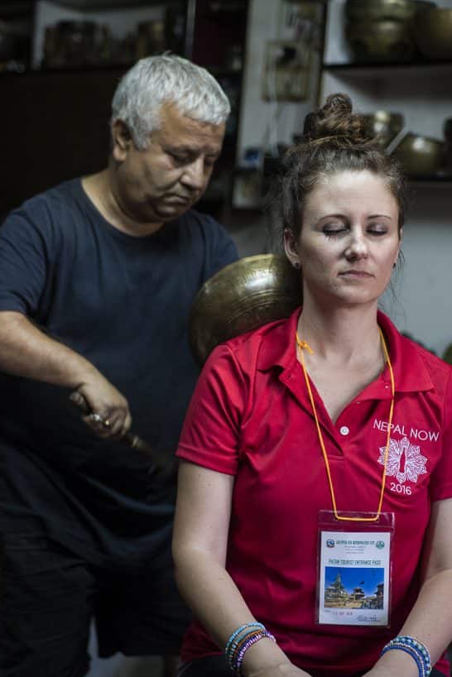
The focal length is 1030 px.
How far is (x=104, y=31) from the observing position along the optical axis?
4.38m

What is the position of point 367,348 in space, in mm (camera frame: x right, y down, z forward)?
(208, 15, 1505)

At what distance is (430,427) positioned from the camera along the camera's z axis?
56.8 inches

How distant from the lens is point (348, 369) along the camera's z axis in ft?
4.90

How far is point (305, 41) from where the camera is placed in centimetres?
369

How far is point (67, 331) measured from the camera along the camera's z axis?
197 cm

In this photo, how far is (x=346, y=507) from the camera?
55.1 inches

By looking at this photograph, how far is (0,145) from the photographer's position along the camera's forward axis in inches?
186

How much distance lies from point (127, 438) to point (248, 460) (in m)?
0.45

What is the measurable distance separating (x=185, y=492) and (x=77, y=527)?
2.27ft

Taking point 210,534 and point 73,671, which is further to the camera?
point 73,671

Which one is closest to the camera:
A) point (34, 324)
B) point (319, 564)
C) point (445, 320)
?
point (319, 564)

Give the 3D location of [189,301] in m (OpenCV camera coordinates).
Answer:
(-0.07, -0.07, 2.08)

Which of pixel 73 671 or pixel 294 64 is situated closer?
pixel 73 671

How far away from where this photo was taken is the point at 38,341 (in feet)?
5.89

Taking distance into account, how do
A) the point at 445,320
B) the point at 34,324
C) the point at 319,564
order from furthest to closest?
the point at 445,320
the point at 34,324
the point at 319,564

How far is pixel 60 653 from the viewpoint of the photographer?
2.07 meters

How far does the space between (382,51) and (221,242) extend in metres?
1.35

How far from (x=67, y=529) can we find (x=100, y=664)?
0.93 m

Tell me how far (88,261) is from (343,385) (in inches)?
27.1

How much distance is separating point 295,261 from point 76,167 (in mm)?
2970

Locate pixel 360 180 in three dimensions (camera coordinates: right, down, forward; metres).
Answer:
(0.19, -0.22, 1.45)

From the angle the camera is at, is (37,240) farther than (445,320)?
No
